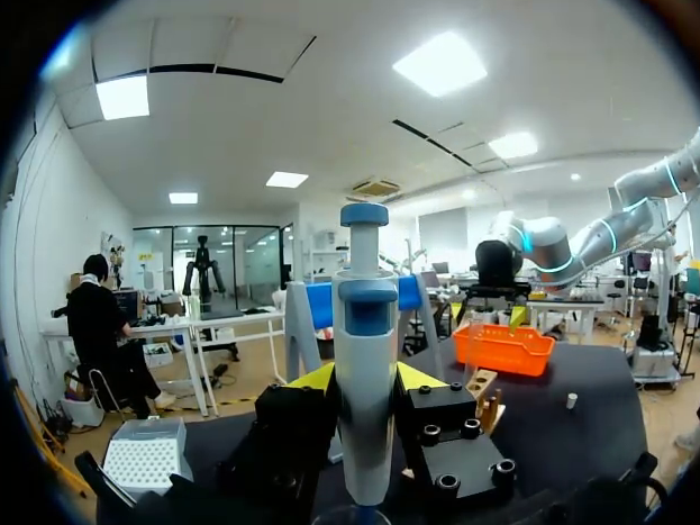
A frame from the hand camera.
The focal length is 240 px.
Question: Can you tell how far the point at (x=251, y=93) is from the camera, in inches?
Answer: The camera is 63.5 inches from the point at (x=251, y=93).

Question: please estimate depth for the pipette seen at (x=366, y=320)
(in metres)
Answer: Somewhere near 0.079 metres.

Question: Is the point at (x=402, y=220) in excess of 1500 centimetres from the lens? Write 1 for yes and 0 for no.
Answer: 0

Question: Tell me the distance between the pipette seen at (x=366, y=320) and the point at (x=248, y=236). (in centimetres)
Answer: The distance is about 617.4 centimetres.

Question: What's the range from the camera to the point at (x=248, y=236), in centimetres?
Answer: 565.1 centimetres.

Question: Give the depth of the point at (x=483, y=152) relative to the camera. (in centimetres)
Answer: It's roughly 272.8 centimetres from the lens.

